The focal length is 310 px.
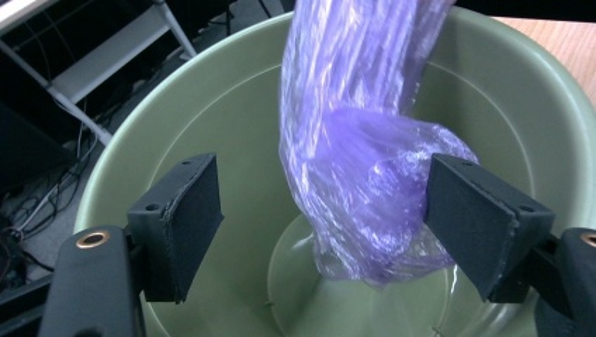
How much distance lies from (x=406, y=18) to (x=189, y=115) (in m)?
0.147

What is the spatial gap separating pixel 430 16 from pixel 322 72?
0.053 meters

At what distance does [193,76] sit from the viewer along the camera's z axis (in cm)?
20.1

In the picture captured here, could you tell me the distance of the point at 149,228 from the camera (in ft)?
0.221

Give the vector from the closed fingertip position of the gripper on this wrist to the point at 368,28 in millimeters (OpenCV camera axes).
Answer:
(19, -64, 9)

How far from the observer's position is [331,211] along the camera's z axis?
104 millimetres

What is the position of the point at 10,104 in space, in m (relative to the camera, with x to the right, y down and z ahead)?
(-1.352, -0.302, 1.425)

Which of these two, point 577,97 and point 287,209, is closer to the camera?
point 577,97

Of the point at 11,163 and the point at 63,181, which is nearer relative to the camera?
the point at 11,163

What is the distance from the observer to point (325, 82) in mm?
118

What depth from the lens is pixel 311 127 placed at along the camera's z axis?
11.2cm

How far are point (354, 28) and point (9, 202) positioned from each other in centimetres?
220.2

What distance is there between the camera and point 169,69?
2011mm

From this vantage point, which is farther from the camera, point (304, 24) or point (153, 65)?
point (153, 65)

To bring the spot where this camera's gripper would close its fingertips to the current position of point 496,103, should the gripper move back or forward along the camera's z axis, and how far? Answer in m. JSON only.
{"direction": "forward", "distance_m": 0.048}

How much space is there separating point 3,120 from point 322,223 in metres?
1.664

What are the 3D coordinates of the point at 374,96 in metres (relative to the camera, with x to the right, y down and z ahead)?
(0.029, -0.028, 0.117)

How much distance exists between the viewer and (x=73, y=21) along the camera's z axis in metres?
1.619

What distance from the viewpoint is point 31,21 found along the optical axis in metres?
1.483

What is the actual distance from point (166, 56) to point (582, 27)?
7.207 ft

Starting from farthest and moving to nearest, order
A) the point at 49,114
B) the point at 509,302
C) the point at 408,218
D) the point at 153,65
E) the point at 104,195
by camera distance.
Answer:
the point at 153,65
the point at 49,114
the point at 104,195
the point at 408,218
the point at 509,302

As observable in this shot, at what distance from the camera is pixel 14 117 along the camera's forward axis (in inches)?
48.73

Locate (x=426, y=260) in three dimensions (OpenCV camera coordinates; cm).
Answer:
(4.2, 3.0, 9.9)

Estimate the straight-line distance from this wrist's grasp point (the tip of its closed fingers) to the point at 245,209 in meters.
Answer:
0.154

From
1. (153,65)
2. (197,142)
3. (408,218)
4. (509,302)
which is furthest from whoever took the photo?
(153,65)

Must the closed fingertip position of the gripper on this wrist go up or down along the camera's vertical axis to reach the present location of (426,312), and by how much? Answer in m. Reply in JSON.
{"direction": "down", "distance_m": 0.108}

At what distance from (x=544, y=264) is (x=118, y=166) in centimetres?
18.6
